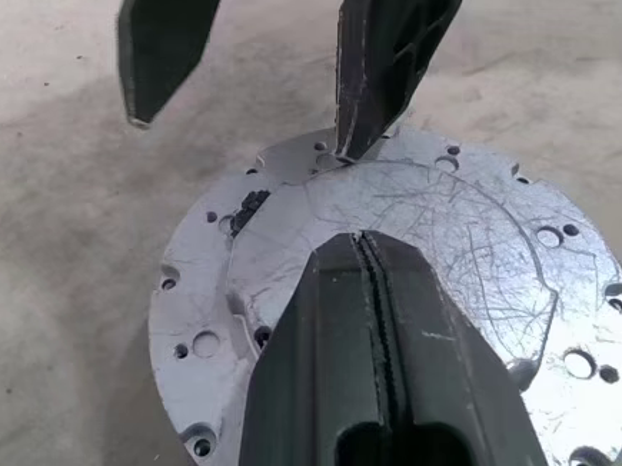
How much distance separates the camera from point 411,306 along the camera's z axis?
0.228 feet

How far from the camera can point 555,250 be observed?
0.119m

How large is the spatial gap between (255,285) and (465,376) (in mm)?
61

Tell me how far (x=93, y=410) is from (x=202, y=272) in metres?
0.048

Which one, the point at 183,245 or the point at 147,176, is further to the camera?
the point at 147,176

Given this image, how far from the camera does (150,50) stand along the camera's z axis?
0.149 m

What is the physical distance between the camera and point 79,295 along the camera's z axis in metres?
0.159

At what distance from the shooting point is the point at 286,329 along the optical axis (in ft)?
0.237

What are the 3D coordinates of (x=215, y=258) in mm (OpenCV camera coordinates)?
(-21, 6, 126)

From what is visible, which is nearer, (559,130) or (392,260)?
(392,260)

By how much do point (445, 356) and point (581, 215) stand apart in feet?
0.243

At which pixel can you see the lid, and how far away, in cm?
(474, 275), 11.5 cm

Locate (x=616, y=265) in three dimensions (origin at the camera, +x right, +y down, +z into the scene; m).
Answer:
(0.064, 0.007, 0.119)

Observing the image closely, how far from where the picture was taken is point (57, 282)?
16.2 centimetres

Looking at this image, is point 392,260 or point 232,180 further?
point 232,180

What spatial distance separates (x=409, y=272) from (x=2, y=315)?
0.129 metres

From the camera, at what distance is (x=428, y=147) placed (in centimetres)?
13.9

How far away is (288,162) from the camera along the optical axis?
142mm
